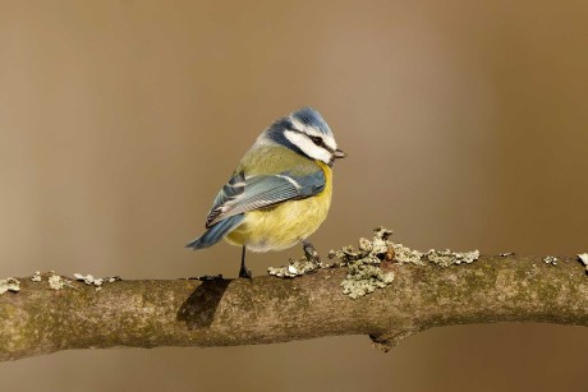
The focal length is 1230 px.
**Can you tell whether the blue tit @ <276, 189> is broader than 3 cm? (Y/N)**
Y

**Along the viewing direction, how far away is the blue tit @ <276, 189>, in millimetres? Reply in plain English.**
The blue tit @ <276, 189> lies at roughly 649 mm from the camera.

